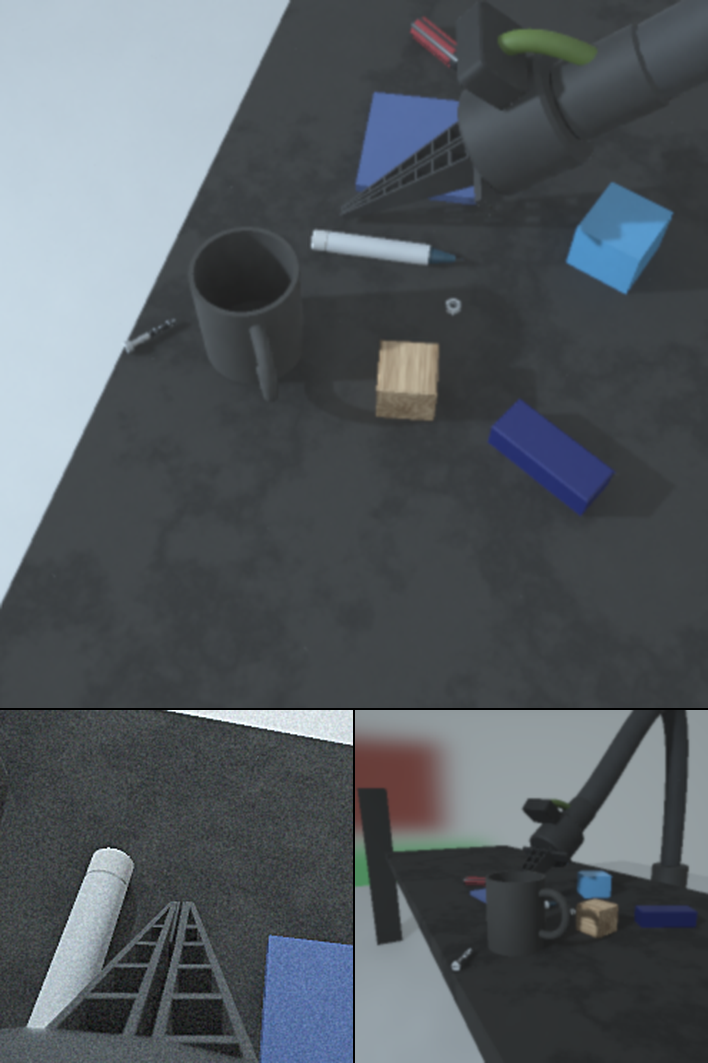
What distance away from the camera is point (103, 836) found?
194 mm

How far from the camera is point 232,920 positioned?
0.170m

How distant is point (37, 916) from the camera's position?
0.174 m

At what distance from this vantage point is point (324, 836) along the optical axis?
190 millimetres

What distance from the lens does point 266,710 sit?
164.8 cm

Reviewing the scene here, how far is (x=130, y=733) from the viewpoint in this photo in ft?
0.757

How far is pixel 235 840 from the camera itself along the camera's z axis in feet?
0.626
